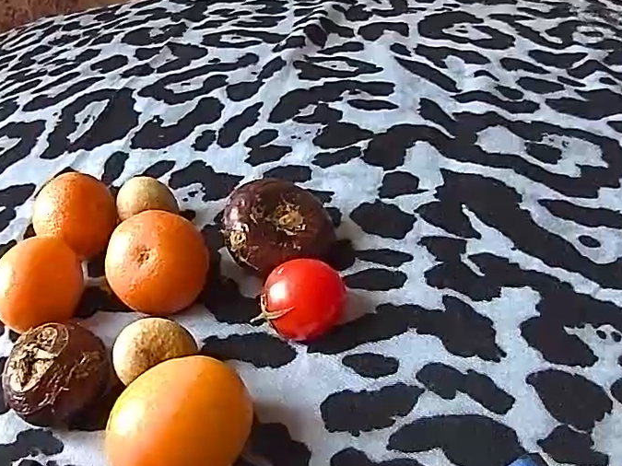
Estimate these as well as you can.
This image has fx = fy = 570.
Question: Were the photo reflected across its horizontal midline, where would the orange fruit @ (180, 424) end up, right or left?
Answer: left

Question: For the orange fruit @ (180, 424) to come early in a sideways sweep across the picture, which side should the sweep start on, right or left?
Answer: left

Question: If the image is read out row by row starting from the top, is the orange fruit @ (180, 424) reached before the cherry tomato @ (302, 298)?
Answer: no

